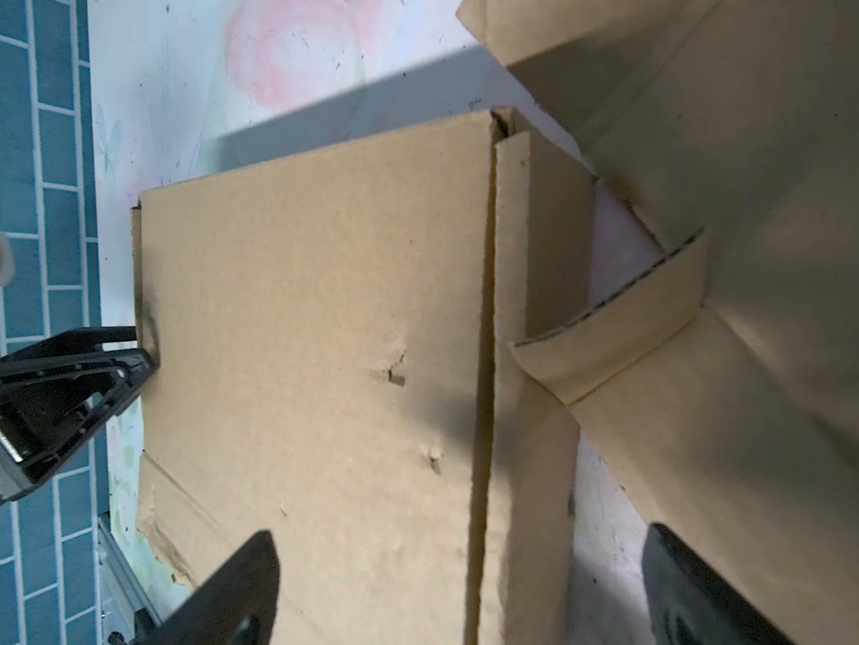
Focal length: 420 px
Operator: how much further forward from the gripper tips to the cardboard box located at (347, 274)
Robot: 66 millimetres
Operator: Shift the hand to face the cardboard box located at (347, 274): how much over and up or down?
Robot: left 33 millimetres and up 36 millimetres
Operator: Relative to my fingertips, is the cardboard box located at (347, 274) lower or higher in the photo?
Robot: higher
